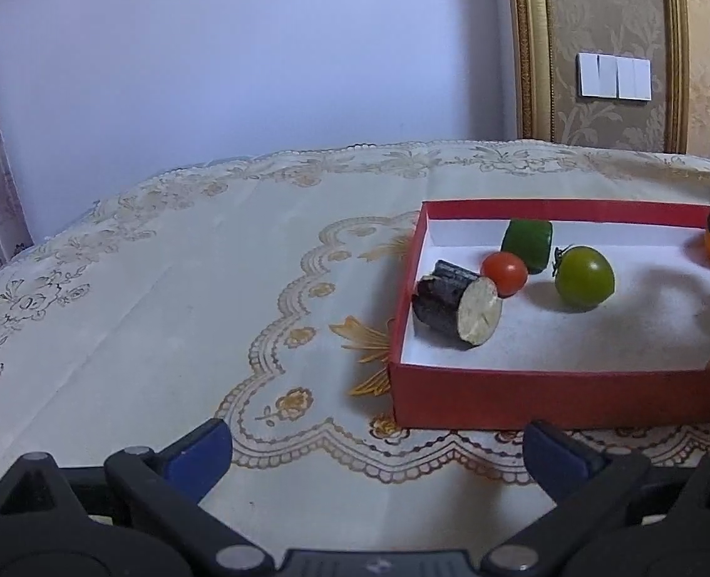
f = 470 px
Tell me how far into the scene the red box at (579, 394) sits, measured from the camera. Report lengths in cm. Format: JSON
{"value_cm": 15.8}

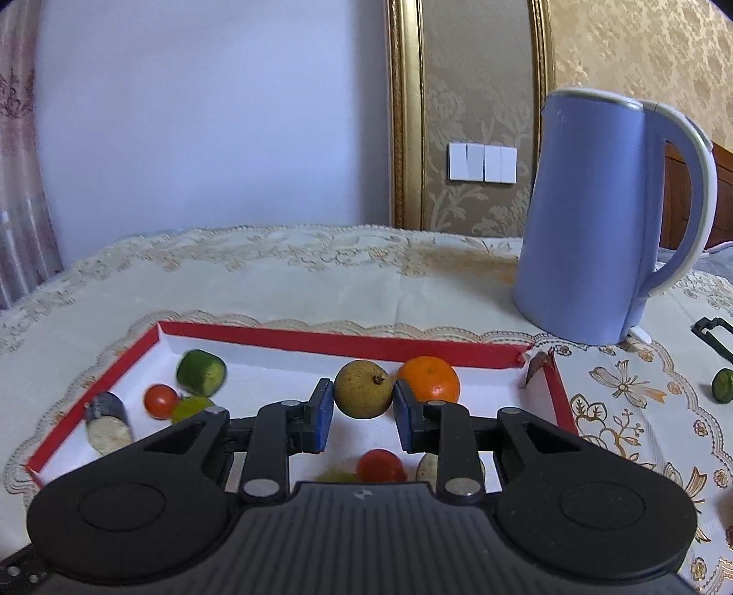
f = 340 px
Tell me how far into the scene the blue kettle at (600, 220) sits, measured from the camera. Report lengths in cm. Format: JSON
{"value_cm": 23.1}

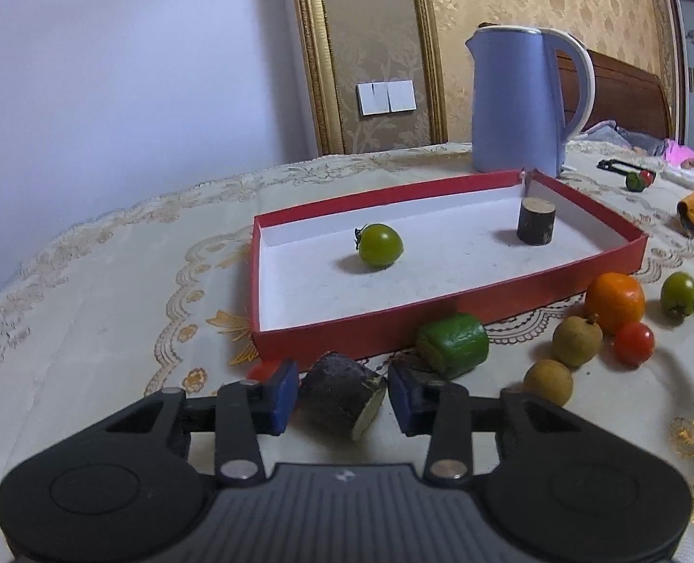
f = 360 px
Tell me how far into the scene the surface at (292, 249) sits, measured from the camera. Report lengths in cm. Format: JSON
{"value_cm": 33.5}

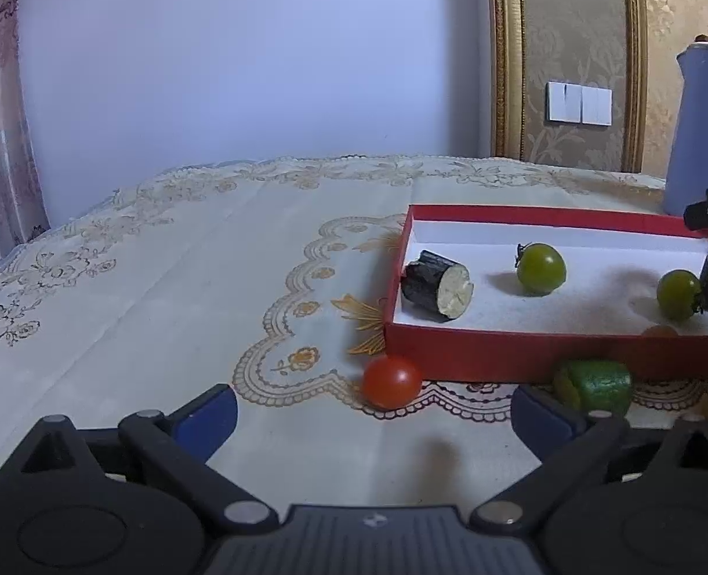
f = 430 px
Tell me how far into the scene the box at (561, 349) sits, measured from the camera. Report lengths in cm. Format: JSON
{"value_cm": 19.0}

